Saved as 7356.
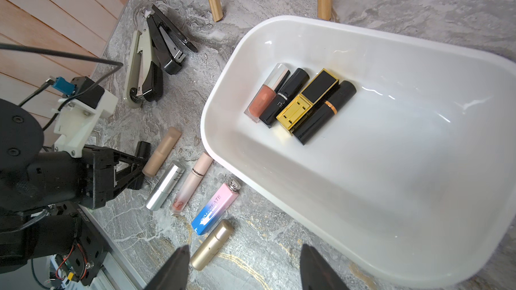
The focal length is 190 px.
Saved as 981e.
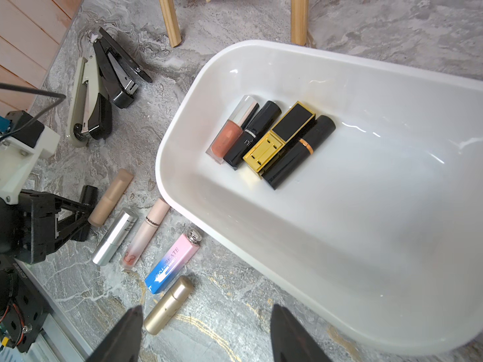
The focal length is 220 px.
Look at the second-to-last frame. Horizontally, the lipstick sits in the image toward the right.
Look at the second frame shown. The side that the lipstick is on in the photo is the right.
